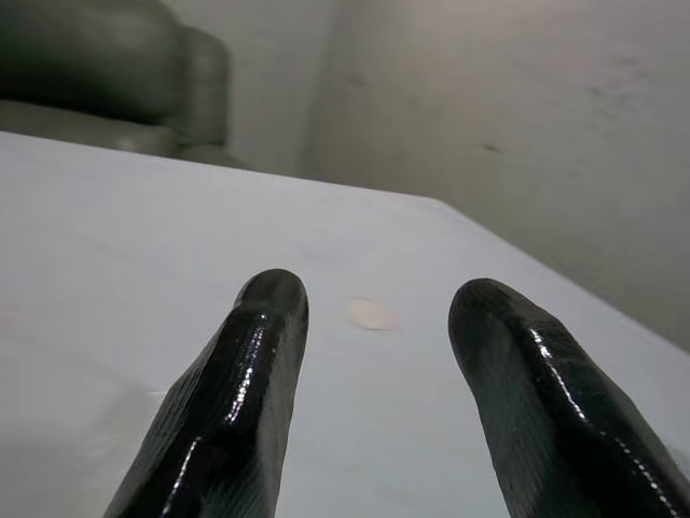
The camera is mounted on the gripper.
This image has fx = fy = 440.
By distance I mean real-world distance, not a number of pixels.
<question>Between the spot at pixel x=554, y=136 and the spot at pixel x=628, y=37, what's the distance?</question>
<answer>approx. 21 cm</answer>
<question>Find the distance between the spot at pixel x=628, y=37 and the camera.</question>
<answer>approx. 80 cm</answer>
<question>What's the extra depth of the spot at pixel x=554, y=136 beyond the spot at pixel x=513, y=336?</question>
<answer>approx. 77 cm</answer>
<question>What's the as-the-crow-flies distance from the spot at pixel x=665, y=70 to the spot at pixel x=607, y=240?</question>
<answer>approx. 32 cm</answer>
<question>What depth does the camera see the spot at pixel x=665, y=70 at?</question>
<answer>approx. 78 cm</answer>
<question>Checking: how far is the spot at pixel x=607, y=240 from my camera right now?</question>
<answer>approx. 82 cm</answer>
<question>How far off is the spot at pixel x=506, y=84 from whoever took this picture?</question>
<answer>approx. 91 cm</answer>
